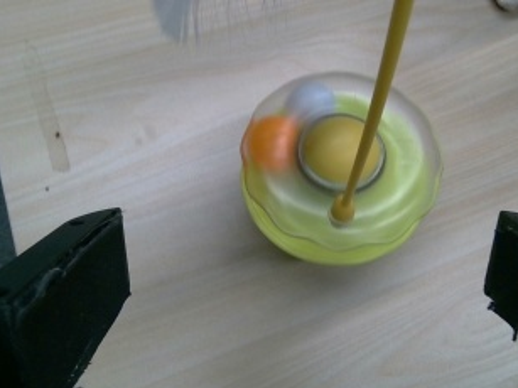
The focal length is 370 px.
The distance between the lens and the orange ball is 15.7 cm.
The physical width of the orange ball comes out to 2.3 cm.
